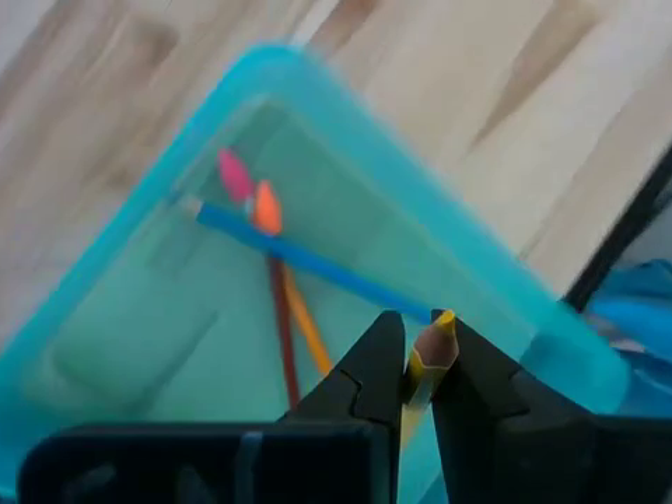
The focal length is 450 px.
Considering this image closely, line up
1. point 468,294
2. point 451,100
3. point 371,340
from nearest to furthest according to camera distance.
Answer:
1. point 371,340
2. point 451,100
3. point 468,294

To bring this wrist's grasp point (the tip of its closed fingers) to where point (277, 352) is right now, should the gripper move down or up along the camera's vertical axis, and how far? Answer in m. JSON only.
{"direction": "down", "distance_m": 0.035}

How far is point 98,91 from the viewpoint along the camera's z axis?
0.209 metres

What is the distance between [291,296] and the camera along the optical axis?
0.799ft

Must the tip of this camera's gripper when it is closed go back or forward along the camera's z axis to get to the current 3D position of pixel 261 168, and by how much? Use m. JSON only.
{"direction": "forward", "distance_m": 0.124}

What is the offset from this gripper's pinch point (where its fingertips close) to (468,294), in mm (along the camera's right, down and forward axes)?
(63, 7, 170)

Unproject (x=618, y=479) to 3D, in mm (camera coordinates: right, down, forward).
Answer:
(23, 19, 35)

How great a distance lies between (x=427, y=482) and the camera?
11.67 inches

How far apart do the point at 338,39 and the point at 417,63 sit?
0.148ft

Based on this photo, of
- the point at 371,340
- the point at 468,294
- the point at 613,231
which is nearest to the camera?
the point at 371,340

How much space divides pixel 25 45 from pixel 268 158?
107 mm

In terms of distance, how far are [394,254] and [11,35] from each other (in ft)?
0.652

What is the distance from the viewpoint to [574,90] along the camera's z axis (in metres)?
0.268

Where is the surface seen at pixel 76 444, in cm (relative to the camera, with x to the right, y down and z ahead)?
(-2.0, 1.5, 3.6)

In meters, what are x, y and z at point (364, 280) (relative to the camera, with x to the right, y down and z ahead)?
(0.016, 0.016, 0.254)

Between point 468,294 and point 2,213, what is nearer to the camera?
point 2,213

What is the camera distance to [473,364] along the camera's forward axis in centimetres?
7.5

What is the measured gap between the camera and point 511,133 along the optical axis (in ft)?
0.866

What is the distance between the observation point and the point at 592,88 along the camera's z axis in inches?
10.68

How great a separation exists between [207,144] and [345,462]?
0.209m

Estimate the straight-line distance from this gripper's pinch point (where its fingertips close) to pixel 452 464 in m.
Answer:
0.036

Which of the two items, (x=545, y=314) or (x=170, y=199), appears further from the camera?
(x=545, y=314)

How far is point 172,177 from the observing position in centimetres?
22.0

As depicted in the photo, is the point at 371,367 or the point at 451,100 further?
the point at 451,100

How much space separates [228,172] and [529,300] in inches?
8.02

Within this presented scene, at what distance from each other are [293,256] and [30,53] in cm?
14.1

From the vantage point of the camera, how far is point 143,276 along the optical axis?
0.749 feet
